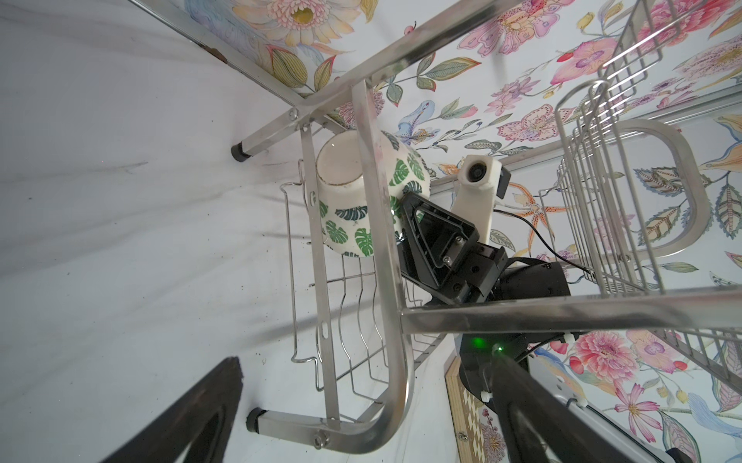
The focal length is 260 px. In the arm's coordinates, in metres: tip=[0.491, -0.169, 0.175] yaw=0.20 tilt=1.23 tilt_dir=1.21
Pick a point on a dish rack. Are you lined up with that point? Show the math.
Dish rack: pixel (562, 308)
Going straight down, the gripper lands at: (159, 370)
Error right in the picture: about 0.059 m
Error up in the picture: about 0.024 m
Picture right, in the arm's axes = (cos(yaw), sin(yaw)) = (cos(0.20), sin(0.20)) = (0.980, 0.199)
Picture up, in the arm's axes = (-sin(yaw), cos(yaw)) = (-0.199, 0.980)
Move = error right * picture right + error up * picture up = 0.059 * (0.980, 0.199) + 0.024 * (-0.199, 0.980) = (0.053, 0.035) m
Target = tip + move = (0.491, -0.169) + (0.053, 0.035) = (0.544, -0.134) m
Length of the move = sqrt(0.053^2 + 0.035^2) = 0.064 m
Lined up (within 0.02 m)? 0.064 >= 0.02, so no
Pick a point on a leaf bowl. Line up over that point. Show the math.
Leaf bowl: pixel (341, 224)
Going straight down, the gripper lands at: (159, 370)
Error right in the picture: about 0.061 m
Error up in the picture: about 0.099 m
Picture right, in the arm's axes = (cos(yaw), sin(yaw)) = (cos(0.20), sin(0.20)) = (0.980, 0.199)
Picture up, in the arm's axes = (-sin(yaw), cos(yaw)) = (-0.199, 0.980)
Move = error right * picture right + error up * picture up = 0.061 * (0.980, 0.199) + 0.099 * (-0.199, 0.980) = (0.040, 0.109) m
Target = tip + move = (0.491, -0.169) + (0.040, 0.109) = (0.531, -0.060) m
Length of the move = sqrt(0.040^2 + 0.109^2) = 0.116 m
Lined up before the move (within 0.02 m)? 0.116 >= 0.02, so no
